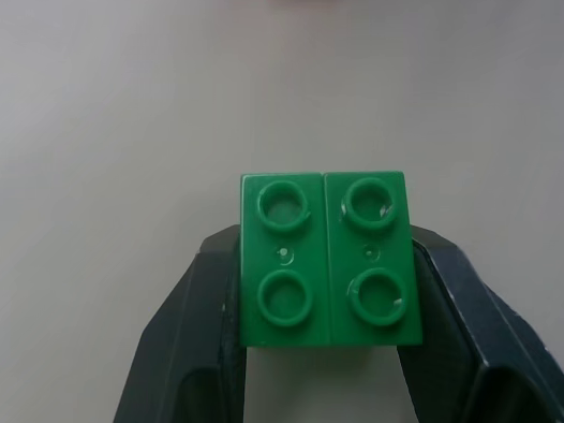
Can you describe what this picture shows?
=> Two dark gripper fingers hold green plastic pieces with round hollow studs over a plain pale grey surface.
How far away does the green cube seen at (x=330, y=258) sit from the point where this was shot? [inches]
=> 3.1 inches
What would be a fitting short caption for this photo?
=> Green studded bricks between dark gripper fingers
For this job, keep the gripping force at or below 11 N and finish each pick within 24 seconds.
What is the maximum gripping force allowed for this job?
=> The maximum gripping force allowed is 11 N.
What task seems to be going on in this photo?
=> Gripping toy building bricks
